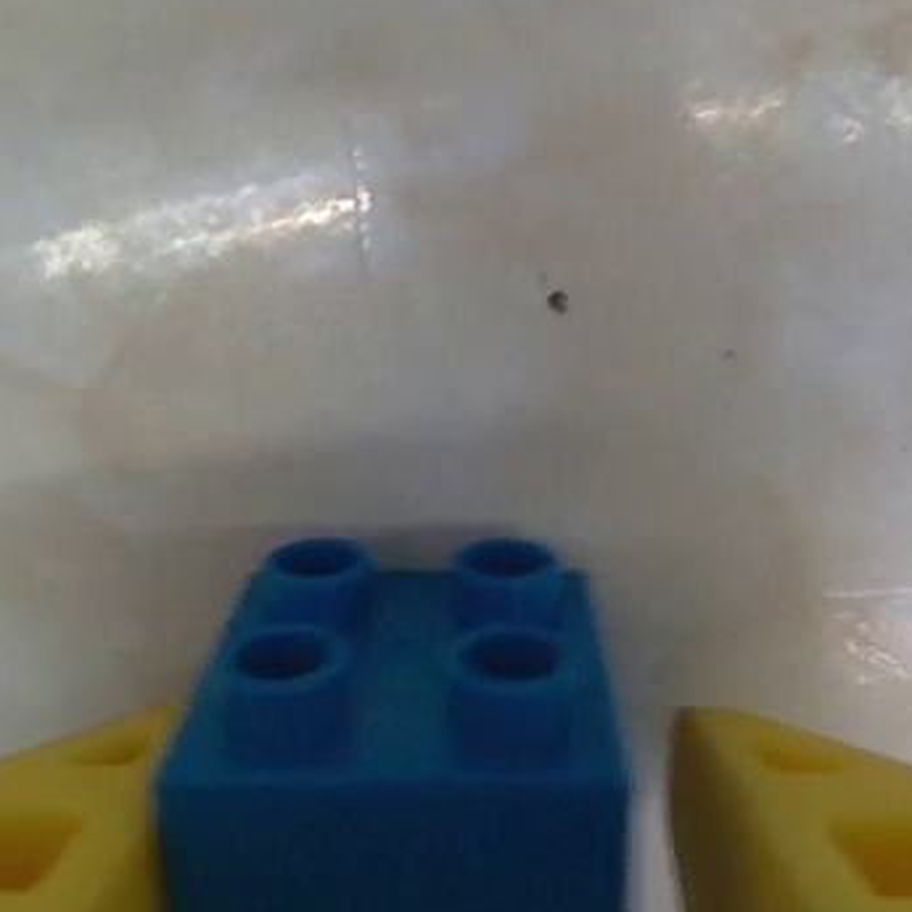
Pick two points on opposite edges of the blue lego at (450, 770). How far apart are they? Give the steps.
Actual size ≈ 3.1 cm
Edge pixels: (159, 770), (627, 770)
Apparent size = 627 - 159 = 468 px
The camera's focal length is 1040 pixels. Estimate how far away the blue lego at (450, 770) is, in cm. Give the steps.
Depth = focal length × actual size / apparent size = 1040 × 3.1 / 468 = 6.9 cm
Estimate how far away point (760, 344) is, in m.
0.090
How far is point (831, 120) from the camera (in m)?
0.085
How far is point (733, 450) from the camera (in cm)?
9.2
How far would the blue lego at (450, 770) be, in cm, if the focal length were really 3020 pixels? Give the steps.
Depth = focal length × actual size / apparent size = 3020 × 3.1 / 468 = 20.0 cm
